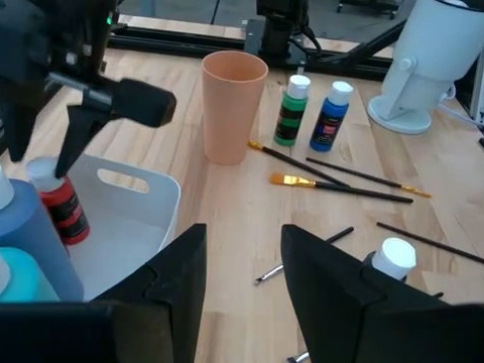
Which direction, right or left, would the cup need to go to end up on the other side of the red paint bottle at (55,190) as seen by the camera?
left
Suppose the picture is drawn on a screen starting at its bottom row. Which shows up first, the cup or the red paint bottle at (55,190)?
the red paint bottle
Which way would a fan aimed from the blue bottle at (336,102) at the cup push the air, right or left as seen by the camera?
left
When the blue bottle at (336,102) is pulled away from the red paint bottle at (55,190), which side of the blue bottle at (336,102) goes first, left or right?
right
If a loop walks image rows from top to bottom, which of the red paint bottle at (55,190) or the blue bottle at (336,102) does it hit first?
the blue bottle
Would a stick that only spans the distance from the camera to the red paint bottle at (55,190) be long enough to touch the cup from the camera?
no
